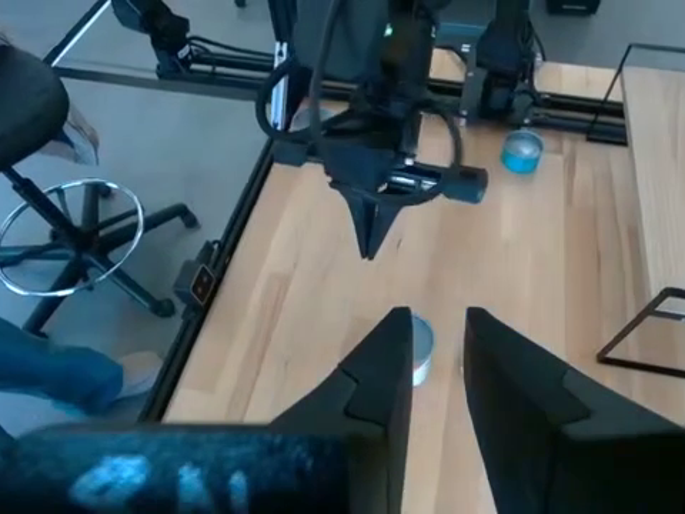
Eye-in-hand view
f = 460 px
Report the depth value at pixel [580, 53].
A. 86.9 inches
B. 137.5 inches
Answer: A. 86.9 inches
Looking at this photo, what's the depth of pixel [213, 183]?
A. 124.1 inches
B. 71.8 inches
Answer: B. 71.8 inches
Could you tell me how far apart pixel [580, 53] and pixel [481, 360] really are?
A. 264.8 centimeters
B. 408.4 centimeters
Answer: A. 264.8 centimeters
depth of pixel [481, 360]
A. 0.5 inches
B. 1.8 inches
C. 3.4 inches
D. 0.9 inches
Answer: C. 3.4 inches
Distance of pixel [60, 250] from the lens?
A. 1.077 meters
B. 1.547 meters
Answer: B. 1.547 meters
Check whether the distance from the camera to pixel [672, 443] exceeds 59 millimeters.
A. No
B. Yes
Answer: A. No
